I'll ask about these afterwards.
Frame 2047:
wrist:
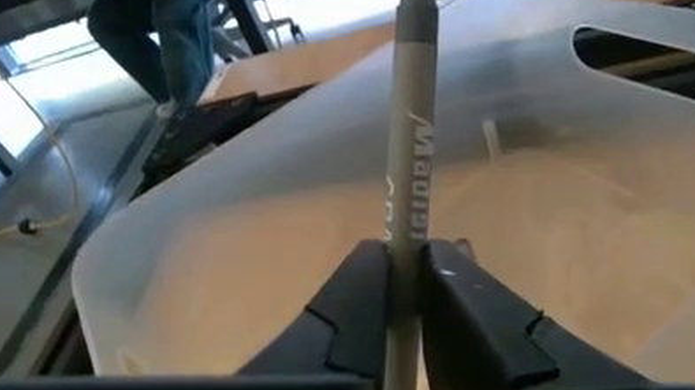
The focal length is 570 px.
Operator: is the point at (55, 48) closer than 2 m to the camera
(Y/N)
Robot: N
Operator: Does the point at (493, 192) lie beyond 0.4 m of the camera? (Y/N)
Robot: N
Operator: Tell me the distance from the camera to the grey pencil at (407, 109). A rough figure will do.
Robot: Approx. 0.10 m
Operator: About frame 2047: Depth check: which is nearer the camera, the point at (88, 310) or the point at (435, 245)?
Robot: The point at (435, 245)
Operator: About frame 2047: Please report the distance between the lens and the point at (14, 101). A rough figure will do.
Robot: Approx. 3.03 m
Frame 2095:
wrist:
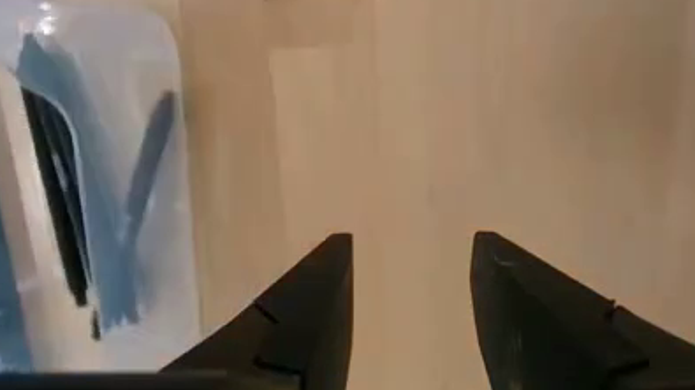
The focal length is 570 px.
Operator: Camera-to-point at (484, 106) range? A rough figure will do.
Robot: Approx. 0.18 m
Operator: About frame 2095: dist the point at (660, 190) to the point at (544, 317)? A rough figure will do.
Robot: Approx. 0.11 m
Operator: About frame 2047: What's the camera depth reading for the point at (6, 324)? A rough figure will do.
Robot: Approx. 1.69 m
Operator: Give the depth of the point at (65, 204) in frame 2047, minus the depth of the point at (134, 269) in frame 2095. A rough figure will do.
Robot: 1.87 m
